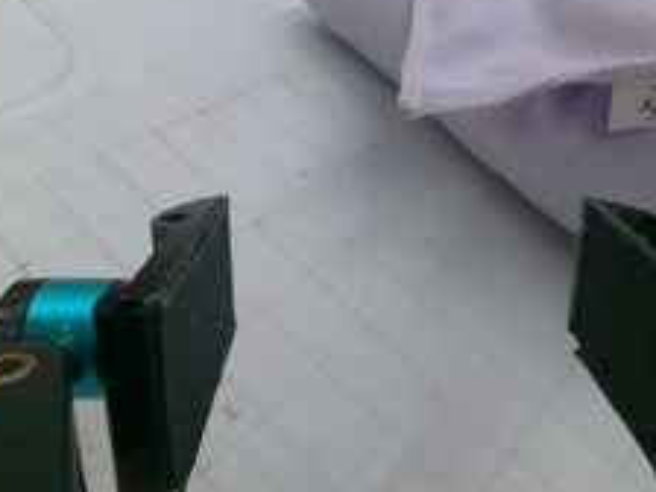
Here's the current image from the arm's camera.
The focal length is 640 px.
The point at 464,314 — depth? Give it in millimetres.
188 mm.
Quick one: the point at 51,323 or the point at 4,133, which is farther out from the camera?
The point at 4,133.
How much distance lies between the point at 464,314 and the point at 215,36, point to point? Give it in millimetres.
148 mm.
